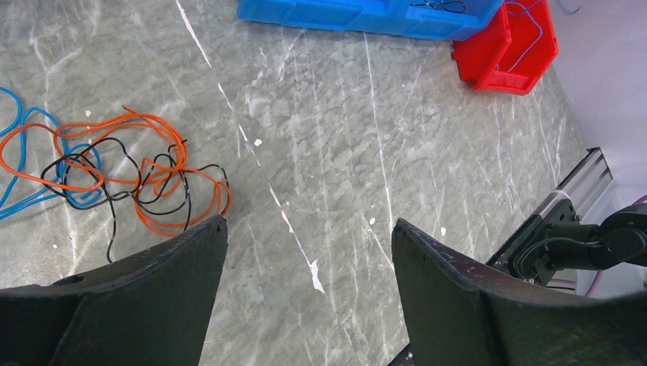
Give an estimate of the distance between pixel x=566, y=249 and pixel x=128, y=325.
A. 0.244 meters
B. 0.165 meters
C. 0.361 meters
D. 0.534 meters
D. 0.534 meters
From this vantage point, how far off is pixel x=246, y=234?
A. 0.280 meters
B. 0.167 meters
A. 0.280 meters
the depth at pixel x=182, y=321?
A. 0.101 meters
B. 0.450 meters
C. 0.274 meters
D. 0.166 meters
A. 0.101 meters
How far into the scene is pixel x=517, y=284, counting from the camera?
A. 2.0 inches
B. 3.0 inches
B. 3.0 inches
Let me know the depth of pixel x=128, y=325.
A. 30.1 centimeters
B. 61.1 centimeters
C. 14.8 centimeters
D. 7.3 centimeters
D. 7.3 centimeters
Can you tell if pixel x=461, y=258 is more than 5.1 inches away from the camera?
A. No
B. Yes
A. No
